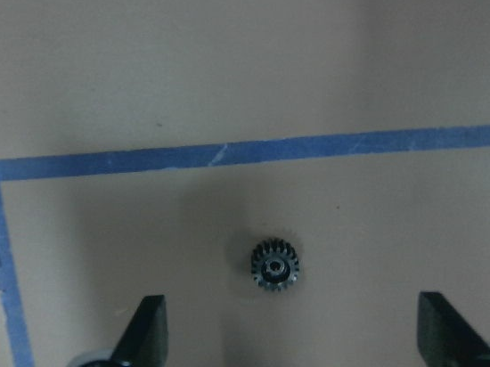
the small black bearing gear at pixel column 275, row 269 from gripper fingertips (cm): 3
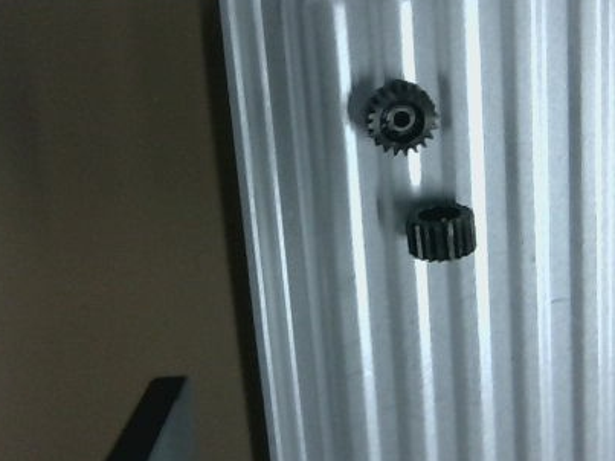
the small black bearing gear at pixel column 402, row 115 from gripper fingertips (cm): 8
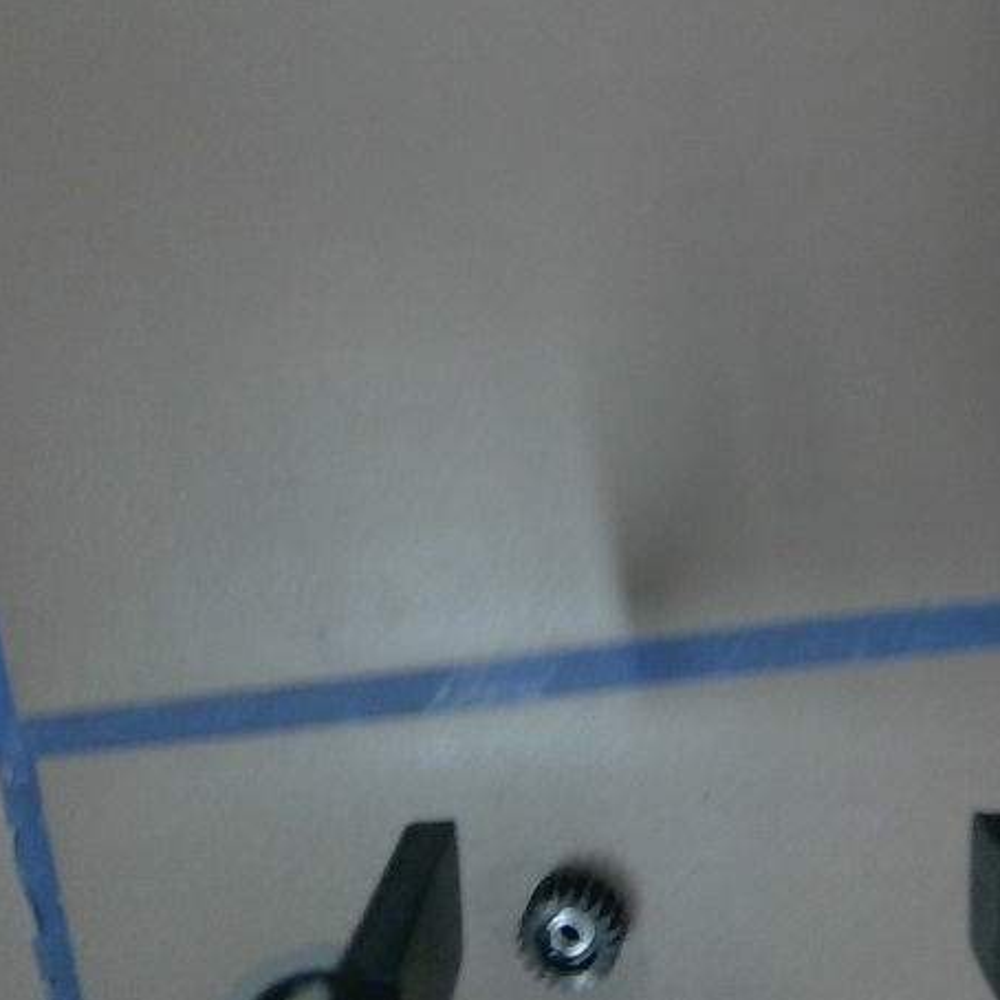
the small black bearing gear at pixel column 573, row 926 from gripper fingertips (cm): 7
